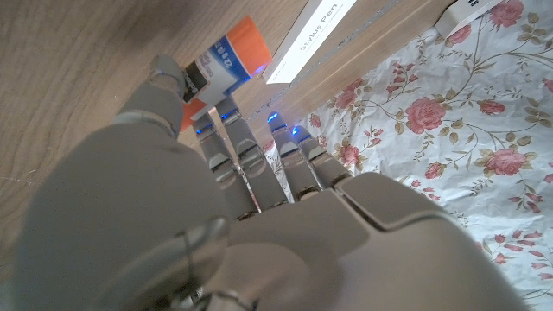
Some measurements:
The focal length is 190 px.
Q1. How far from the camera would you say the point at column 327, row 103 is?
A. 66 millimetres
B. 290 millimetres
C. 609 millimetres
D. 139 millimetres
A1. C

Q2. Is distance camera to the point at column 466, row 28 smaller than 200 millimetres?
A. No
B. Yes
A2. A

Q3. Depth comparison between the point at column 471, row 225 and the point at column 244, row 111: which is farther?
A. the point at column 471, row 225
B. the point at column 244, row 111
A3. A

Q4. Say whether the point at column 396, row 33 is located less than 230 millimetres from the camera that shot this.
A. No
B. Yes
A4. A

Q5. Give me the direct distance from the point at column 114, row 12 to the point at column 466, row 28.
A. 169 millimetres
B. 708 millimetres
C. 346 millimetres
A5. B

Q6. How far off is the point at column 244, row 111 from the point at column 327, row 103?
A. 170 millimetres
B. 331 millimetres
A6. B

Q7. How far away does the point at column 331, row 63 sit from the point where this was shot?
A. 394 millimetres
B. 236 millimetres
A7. A

